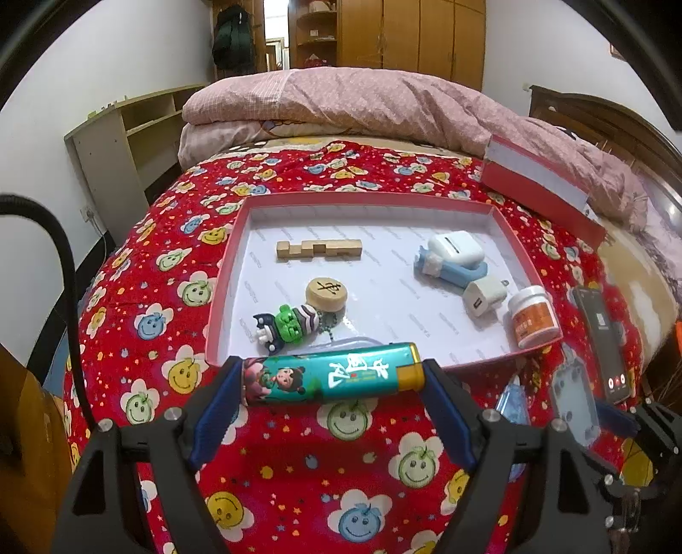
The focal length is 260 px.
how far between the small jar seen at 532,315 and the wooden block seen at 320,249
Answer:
Looks like 195 mm.
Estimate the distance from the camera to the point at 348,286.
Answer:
Close to 218 mm.
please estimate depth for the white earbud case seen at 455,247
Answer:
I'd say 220 mm.
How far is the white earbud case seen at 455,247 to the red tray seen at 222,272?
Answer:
Looks like 202 mm.
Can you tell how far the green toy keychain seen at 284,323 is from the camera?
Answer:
It's 174 mm away.
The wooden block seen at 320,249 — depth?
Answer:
About 234 mm.
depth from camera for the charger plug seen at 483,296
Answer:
186 mm from the camera.
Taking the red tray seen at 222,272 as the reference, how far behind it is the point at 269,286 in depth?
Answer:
30 mm more distance.
